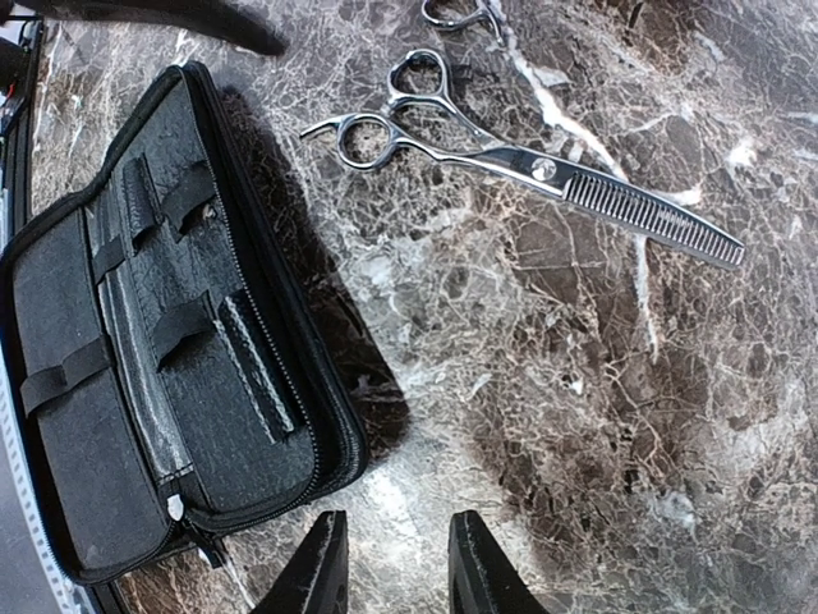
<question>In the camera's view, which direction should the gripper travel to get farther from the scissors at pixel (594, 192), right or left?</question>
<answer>left</answer>
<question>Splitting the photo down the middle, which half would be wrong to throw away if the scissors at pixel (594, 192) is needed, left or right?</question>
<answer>right</answer>
